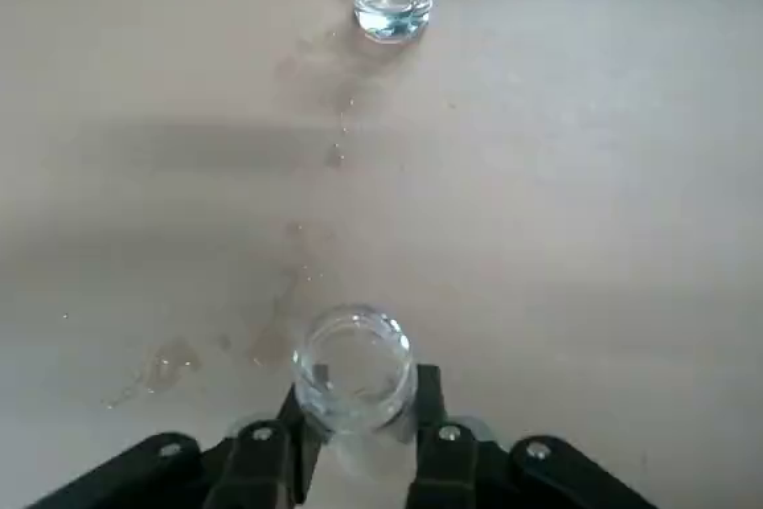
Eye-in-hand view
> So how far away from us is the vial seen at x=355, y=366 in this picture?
128 millimetres.
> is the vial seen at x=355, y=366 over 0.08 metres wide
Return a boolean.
False
